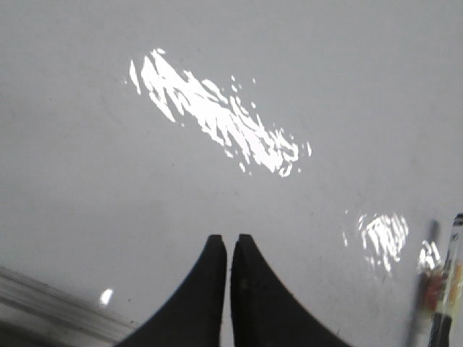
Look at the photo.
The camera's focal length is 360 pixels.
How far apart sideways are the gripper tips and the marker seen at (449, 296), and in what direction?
Right by 0.173 metres
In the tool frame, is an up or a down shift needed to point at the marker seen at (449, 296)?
Down
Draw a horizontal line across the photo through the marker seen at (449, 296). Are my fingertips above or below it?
Above
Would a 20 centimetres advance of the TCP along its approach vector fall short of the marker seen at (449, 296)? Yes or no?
No
